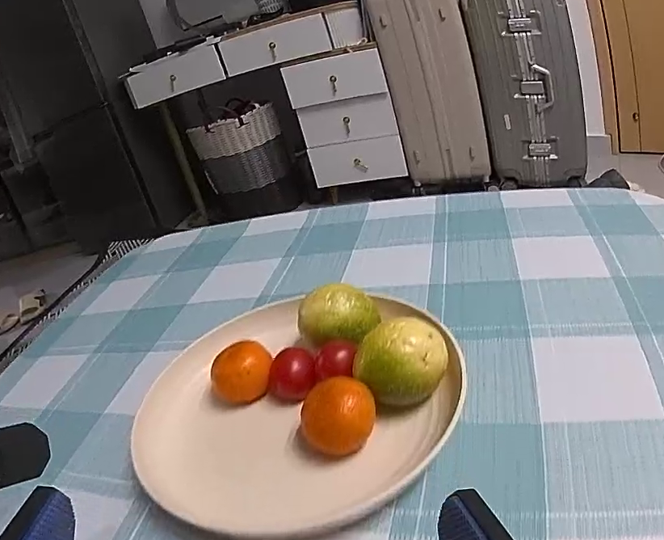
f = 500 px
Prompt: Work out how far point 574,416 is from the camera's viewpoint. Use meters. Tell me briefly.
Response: 0.255 m.

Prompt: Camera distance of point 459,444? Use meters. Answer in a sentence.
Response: Point 459,444 sits about 0.252 m away.

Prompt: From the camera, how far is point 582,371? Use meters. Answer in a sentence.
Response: It's 0.286 m away.

